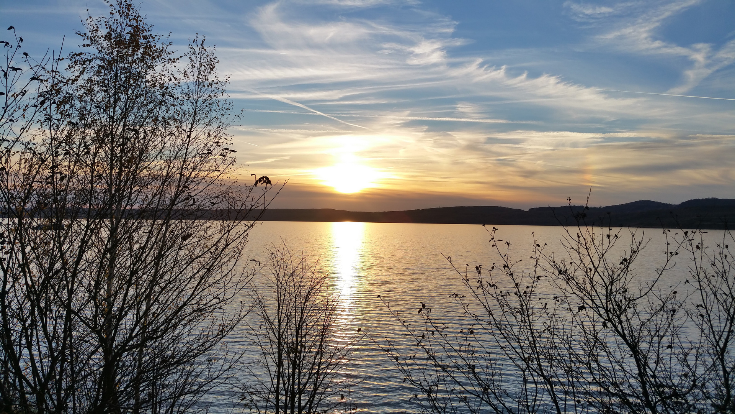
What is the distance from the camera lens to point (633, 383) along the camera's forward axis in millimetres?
20766

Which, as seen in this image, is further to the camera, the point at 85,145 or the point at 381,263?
the point at 381,263

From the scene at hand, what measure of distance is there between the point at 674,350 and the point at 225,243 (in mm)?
25255

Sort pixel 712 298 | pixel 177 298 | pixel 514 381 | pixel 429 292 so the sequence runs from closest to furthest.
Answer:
1. pixel 177 298
2. pixel 514 381
3. pixel 712 298
4. pixel 429 292

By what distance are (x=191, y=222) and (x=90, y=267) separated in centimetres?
458

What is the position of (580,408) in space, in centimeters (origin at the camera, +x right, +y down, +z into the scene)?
(864, 817, 1914)

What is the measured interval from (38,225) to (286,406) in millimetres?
8406

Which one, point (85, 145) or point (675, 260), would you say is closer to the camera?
point (85, 145)

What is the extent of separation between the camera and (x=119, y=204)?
10078mm

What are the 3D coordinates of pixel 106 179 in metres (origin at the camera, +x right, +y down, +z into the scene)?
(-5.61, -0.60, 10.12)

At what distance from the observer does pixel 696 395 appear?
51.9 feet

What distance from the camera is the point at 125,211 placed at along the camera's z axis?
10.6 m

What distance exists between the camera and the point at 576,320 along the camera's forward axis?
907 cm

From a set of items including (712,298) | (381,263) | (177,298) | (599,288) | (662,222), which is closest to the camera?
(662,222)

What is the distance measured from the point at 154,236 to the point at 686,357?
12.0m

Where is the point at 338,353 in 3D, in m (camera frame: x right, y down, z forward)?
(-1.57, 7.93, 25.53)

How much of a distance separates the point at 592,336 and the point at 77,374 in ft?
30.8

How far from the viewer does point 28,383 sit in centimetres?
784

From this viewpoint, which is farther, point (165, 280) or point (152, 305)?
point (165, 280)

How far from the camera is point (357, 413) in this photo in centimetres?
1925

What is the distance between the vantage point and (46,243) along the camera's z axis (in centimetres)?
845

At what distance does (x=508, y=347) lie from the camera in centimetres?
2480

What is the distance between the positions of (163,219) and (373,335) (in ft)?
65.5
